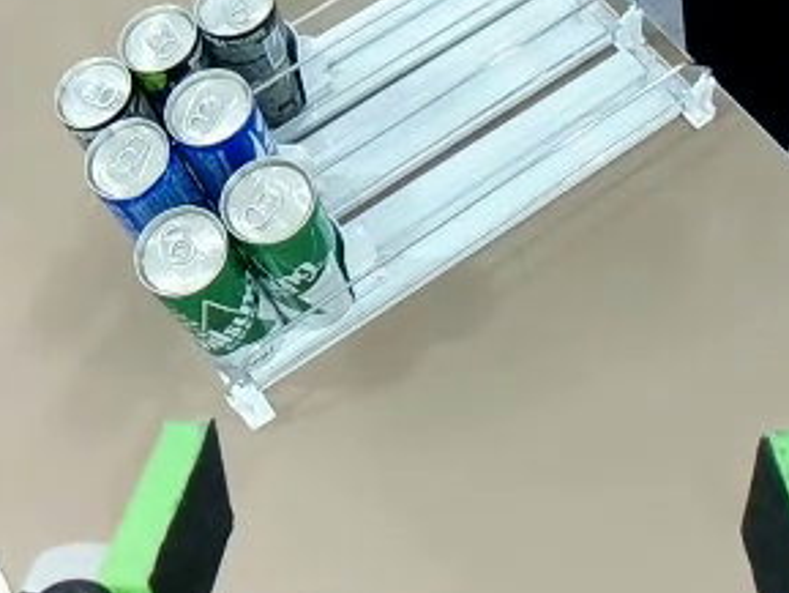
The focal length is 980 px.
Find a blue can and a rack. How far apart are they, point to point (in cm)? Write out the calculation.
Blue can: at (214, 118), depth: about 53.6 cm
Rack: at (481, 72), depth: about 70.2 cm
Difference across the image: about 15.7 cm
Depth difference = 70.2 - 53.6 = 16.6 cm
Straight-line distance = sqrt(difference across the image^2 + depth difference^2) = sqrt(15.7^2 + 16.6^2) = 22.8 cm
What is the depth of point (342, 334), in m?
0.61
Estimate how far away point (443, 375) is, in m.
0.60
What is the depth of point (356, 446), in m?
0.58
